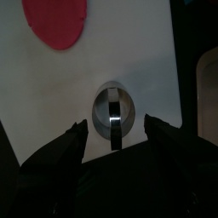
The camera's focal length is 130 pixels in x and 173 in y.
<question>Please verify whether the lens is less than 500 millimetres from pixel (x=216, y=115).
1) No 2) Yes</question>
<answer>2) Yes</answer>
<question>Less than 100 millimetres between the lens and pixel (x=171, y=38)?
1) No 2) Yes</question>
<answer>1) No</answer>
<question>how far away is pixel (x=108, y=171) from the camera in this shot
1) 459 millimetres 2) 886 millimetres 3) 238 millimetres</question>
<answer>3) 238 millimetres</answer>
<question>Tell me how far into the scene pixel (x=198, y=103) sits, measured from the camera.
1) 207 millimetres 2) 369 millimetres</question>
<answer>1) 207 millimetres</answer>
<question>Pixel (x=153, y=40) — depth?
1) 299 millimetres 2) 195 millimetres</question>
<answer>2) 195 millimetres</answer>
